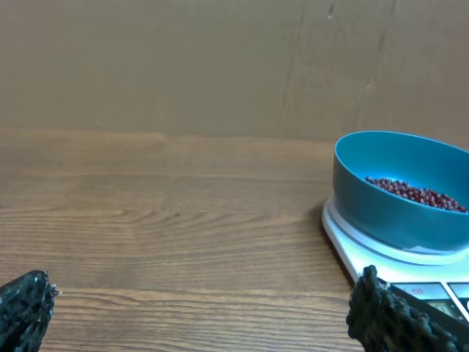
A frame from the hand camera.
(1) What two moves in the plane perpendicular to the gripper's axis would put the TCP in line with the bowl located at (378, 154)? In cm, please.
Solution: Right: 21 cm; down: 8 cm.
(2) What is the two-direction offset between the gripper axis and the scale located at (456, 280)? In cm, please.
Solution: Right: 24 cm; down: 15 cm.
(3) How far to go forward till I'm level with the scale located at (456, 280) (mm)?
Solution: 154 mm.
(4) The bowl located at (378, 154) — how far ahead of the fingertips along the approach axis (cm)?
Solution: 30 cm.
